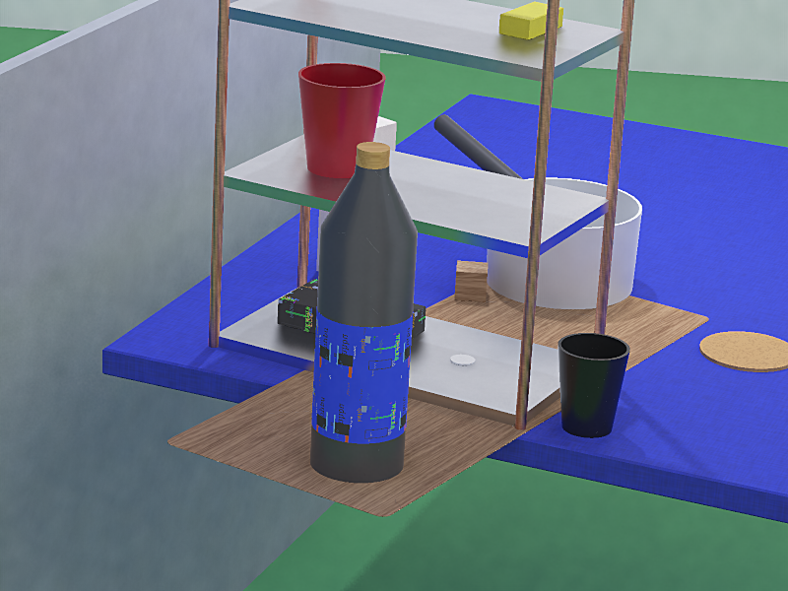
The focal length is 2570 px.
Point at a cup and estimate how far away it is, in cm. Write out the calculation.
Location: (590, 382)
Endpoints: (593, 333), (593, 437)
Apparent span = 437 − 333 = 104 px
Physical span ≈ 10.4 cm
Distance = focal length × physical span ÷ apparent span = 2570 × 10.4 ÷ 104 = 257.0 cm
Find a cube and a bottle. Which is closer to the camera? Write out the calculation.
Cube: at (471, 281), depth ≈ 280.9 cm
Bottle: at (363, 327), depth ≈ 231.4 cm
Compare the depths: 231.4 < 280.9
Closer to the camera: bottle
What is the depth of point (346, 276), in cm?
230.1
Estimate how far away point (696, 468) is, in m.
2.442
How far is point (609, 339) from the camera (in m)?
2.512
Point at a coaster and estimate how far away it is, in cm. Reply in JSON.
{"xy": [746, 351], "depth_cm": 271.6}
